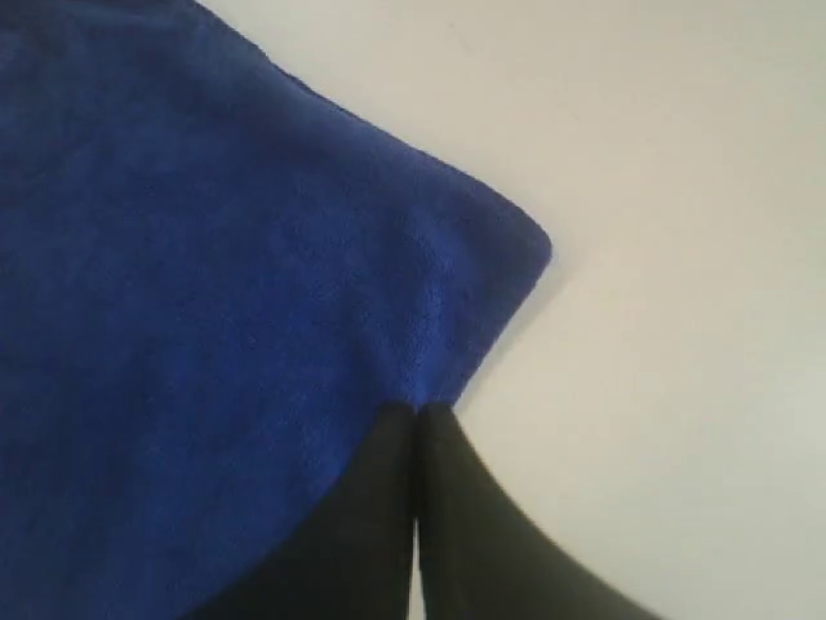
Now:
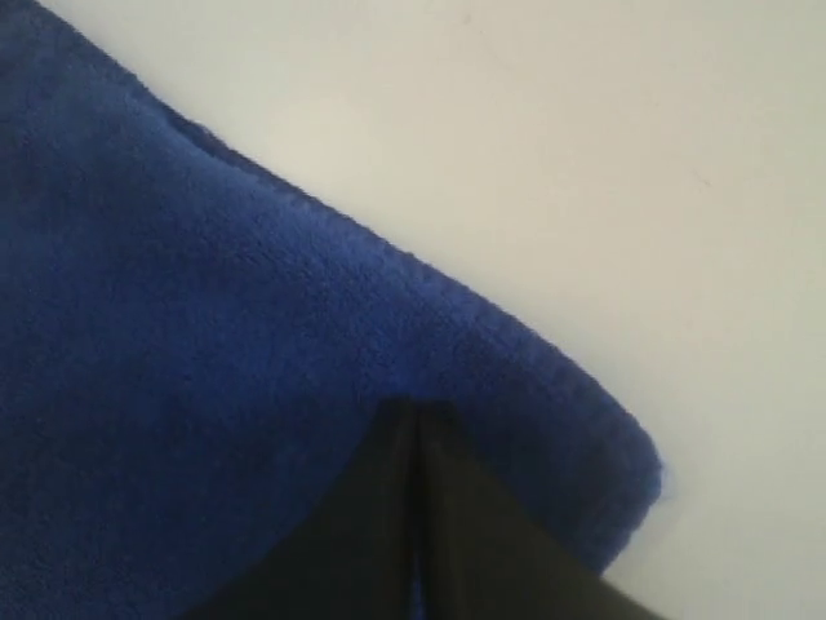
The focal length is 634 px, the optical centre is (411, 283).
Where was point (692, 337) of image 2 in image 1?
[567, 206]
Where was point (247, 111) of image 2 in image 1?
[326, 81]
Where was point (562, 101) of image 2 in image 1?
[504, 84]
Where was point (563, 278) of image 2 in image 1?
[504, 176]
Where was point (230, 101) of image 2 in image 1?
[315, 74]
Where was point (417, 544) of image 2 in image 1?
on the gripper
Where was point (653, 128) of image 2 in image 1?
[550, 101]
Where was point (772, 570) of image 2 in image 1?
[603, 314]
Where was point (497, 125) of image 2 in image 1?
[469, 96]
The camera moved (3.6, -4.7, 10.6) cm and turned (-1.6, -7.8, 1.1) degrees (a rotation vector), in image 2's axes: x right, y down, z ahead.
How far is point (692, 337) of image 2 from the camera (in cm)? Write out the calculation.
In image 1: (567, 206)
Lens distortion: small
Without the rotation = (567, 206) rotated by (1.6, 7.8, -1.1) degrees = (661, 180)
Parallax in y = 180 - 337 = -157 px
Pixels from centre = 180 - 283 = -103 px
Depth = (focal length * move down - pixels from centre * move ahead) / parallax = (634 * (-4.7) - (-103) * 10.6) / (-157) = (-2979.8 - (-1091.8)) / (-157) = -1888 / (-157) = 12.0 cm
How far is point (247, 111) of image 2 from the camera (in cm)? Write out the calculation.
In image 1: (326, 81)
Lens distortion: small
Without the rotation = (326, 81) rotated by (1.6, 7.8, -1.1) degrees = (408, 64)
Parallax in x = 408 - 247 = 161 px
Pixels from centre = 408 - 411 = -3 px
Depth = (focal length * move right - pixels from centre * move ahead) / parallax = (634 * 3.6 - (-3) * 10.6) / 161 = (2282.4 - (-31.8)) / 161 = 2314.2 / 161 = 14.4 cm
